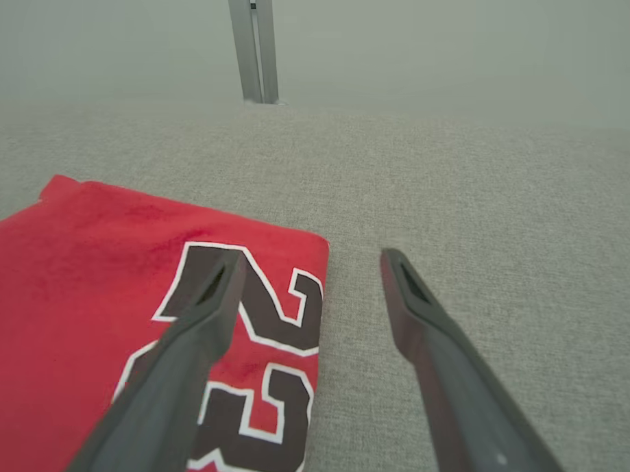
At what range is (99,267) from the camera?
15.5 centimetres

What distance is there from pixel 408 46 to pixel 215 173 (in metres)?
0.51

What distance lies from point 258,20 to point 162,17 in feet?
0.61

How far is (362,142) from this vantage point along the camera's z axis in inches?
12.36

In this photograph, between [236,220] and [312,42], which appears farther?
[312,42]

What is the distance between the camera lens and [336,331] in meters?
0.18

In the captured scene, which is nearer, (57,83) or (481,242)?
(481,242)

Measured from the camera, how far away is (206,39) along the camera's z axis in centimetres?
63.5

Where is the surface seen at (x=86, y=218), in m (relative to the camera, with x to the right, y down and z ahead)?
(-0.113, -0.008, 0.161)

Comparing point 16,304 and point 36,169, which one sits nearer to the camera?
point 16,304

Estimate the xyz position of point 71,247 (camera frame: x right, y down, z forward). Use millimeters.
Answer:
(-117, 6, 155)

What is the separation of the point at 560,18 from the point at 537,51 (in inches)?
2.19

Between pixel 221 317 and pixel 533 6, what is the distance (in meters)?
0.71

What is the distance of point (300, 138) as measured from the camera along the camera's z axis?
317mm

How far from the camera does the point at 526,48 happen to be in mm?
582

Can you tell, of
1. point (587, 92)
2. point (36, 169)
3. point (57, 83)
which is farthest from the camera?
point (57, 83)

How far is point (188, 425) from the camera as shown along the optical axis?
6.5cm

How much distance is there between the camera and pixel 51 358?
0.13 metres

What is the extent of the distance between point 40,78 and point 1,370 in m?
0.88

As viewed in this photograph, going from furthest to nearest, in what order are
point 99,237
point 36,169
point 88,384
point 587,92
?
point 587,92, point 36,169, point 99,237, point 88,384

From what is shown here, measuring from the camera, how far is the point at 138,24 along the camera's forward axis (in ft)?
2.06

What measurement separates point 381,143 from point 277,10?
1.440 feet

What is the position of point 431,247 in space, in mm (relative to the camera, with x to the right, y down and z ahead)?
(74, 7, 217)
